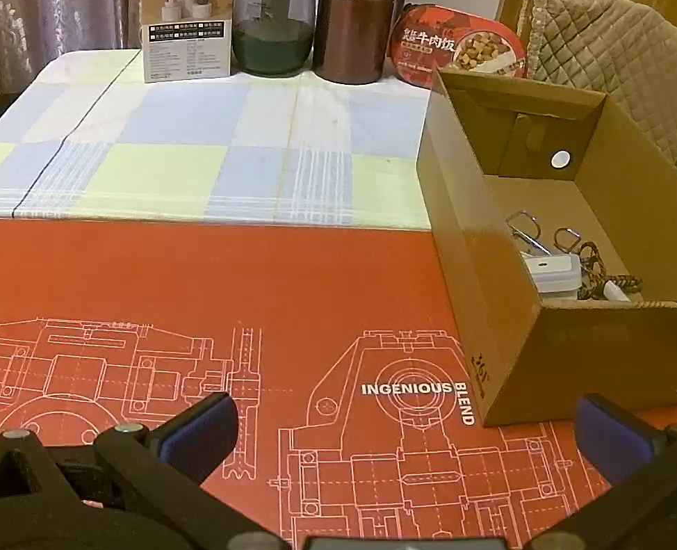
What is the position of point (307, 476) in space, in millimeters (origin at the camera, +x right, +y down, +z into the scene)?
(-23, 131, 323)

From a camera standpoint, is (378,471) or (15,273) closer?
(378,471)

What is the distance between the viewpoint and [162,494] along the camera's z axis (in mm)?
74

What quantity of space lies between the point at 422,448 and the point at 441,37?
24.04 inches

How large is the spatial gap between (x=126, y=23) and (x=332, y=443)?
161.3cm

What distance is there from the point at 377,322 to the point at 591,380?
0.177 meters

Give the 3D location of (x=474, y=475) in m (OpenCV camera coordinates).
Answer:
(0.090, 0.137, 0.328)

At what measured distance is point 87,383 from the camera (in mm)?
354

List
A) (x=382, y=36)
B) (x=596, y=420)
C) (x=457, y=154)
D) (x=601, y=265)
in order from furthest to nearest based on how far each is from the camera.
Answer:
1. (x=382, y=36)
2. (x=601, y=265)
3. (x=457, y=154)
4. (x=596, y=420)

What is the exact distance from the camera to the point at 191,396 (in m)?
0.358

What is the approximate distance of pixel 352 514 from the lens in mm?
304

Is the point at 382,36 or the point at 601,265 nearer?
the point at 601,265

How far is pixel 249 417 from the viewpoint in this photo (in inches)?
13.84

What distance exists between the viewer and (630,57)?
30.05 inches

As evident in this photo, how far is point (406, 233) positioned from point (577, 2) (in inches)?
21.87

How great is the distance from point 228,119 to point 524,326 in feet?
1.621

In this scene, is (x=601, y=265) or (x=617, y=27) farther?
(x=617, y=27)

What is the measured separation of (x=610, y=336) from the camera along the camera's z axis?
28.8cm

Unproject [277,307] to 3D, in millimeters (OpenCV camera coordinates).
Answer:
(-51, 27, 428)

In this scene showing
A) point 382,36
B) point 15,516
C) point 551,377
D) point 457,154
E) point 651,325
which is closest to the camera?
point 15,516

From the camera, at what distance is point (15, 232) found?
1.522 ft

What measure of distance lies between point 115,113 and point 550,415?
0.628 meters

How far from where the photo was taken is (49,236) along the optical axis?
465 millimetres
